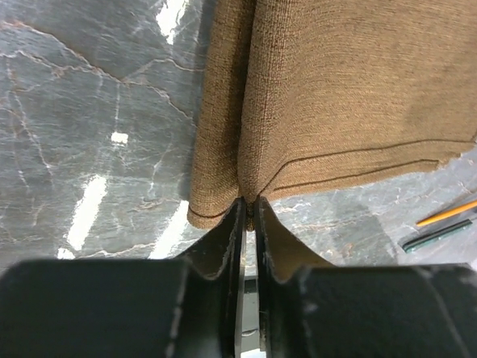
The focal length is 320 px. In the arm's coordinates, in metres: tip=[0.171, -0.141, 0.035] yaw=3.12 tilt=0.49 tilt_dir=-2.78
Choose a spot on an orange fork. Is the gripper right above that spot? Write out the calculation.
Orange fork: at (464, 208)
Where the gripper would land: (238, 187)
Error right in the image ~ 0.301 m
Error up in the image ~ -0.177 m
Image right, in the arm's axes = (cos(yaw), sin(yaw)) = (cos(3.12), sin(3.12)) = (-1.000, 0.022)
Image up, in the arm's axes = (-sin(yaw), cos(yaw)) = (-0.022, -1.000)
Move = error right * image right + error up * image up = 0.301 * (-1.000, 0.022) + (-0.177) * (-0.022, -1.000) = (-0.297, 0.184) m
Goal = tip + move = (0.171, -0.141) + (-0.297, 0.184) = (-0.126, 0.043) m
Distance to move = sqrt((-0.297)**2 + 0.184**2) = 0.349 m
Lined up (within 0.02 m)? 0.349 >= 0.02, so no
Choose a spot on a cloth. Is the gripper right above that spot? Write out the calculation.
Cloth: at (348, 78)
Where the gripper would land: (238, 187)
Error right in the image ~ 0.068 m
Error up in the image ~ 0.039 m
Image right, in the arm's axes = (cos(yaw), sin(yaw)) = (cos(3.12), sin(3.12)) = (-1.000, 0.022)
Image up, in the arm's axes = (-sin(yaw), cos(yaw)) = (-0.022, -1.000)
Move = error right * image right + error up * image up = 0.068 * (-1.000, 0.022) + 0.039 * (-0.022, -1.000) = (-0.069, -0.038) m
Goal = tip + move = (0.171, -0.141) + (-0.069, -0.038) = (0.102, -0.179) m
Distance to move = sqrt((-0.069)**2 + (-0.038)**2) = 0.079 m
Lined up (within 0.02 m)? 0.079 >= 0.02, so no
